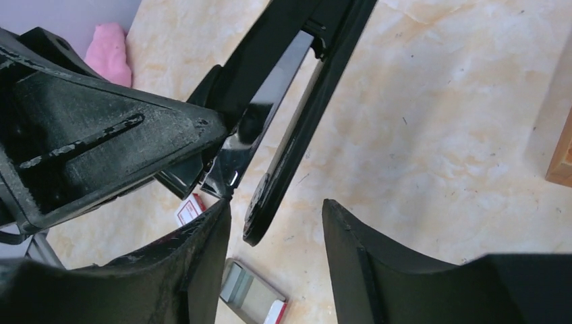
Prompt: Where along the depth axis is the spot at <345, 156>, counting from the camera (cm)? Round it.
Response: It's about 26 cm away.

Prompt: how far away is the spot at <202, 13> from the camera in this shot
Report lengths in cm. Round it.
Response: Around 45 cm.

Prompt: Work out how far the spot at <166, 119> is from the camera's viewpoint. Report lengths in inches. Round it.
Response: 5 in.

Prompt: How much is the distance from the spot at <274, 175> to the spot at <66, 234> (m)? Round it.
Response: Roughly 0.56 m.

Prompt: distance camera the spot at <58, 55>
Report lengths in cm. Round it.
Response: Somewhere near 15 cm.

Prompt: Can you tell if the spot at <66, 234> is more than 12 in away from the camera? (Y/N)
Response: Y

